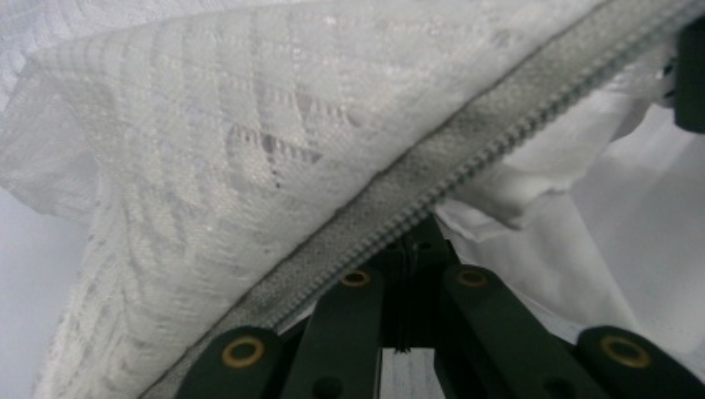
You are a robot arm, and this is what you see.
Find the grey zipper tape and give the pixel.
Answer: (466, 158)
